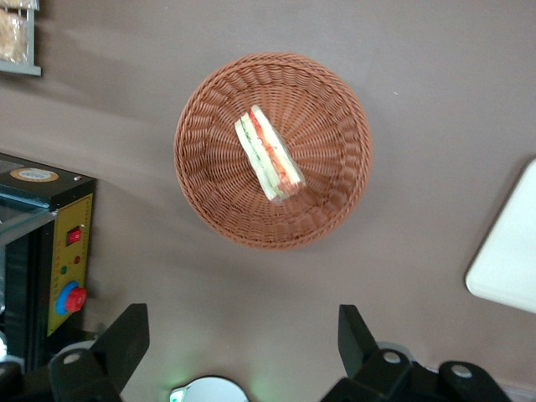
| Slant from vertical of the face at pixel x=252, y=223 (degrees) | 37° |
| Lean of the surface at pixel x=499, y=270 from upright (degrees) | 89° |
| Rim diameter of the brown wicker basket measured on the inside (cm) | 27.4 cm |
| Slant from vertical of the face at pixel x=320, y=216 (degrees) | 33° |
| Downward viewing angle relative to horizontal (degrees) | 73° |
